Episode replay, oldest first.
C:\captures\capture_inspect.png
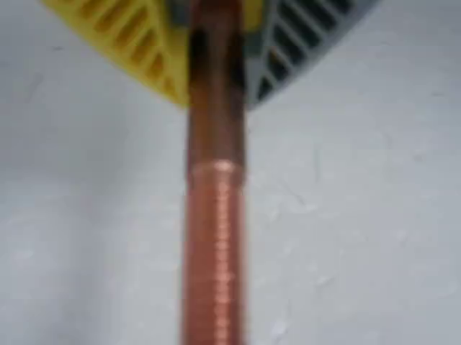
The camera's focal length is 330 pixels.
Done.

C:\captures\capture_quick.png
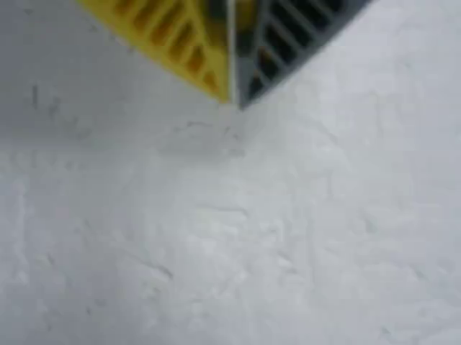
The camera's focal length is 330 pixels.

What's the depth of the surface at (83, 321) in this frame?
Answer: 5.8 inches.
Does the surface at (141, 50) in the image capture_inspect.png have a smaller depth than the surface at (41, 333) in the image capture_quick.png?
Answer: Yes.
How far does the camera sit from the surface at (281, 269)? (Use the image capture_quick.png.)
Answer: 5.9 inches.
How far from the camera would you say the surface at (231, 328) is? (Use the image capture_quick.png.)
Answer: 5.6 inches.
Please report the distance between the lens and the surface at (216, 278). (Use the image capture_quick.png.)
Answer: 5.9 inches.
